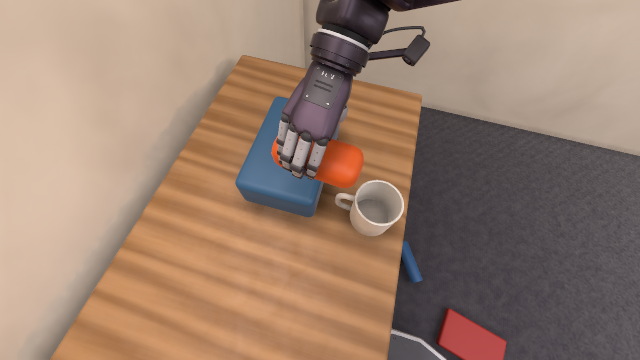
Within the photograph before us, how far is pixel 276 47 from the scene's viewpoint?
1131 millimetres

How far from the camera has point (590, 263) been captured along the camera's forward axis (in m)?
1.26

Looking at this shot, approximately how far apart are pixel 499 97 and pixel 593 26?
454 millimetres

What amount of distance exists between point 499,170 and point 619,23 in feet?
2.50

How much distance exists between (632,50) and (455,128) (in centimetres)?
75.6

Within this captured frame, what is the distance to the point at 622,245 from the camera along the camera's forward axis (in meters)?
1.31

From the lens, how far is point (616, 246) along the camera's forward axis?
130.5cm

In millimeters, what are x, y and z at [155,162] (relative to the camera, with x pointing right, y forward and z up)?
(-396, 604, 42)

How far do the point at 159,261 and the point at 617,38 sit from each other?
1871mm

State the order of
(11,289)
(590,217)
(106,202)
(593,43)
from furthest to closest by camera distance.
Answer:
(590,217) > (593,43) > (106,202) > (11,289)

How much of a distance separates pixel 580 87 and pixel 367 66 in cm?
110.8

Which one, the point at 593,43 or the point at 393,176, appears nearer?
the point at 393,176

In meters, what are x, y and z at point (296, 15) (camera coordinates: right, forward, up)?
(-0.119, 1.271, 0.832)

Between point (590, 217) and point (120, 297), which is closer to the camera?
point (120, 297)

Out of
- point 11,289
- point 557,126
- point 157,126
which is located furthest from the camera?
point 557,126

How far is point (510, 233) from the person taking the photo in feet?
4.33

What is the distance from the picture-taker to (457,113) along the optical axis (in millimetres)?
1663

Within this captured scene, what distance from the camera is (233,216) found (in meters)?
0.53

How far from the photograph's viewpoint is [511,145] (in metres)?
1.57

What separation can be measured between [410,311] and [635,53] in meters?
1.52

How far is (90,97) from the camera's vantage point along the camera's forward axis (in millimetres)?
424

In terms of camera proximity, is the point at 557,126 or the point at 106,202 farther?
the point at 557,126

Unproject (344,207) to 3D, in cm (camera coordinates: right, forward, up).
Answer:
(5.1, 52.2, -5.7)
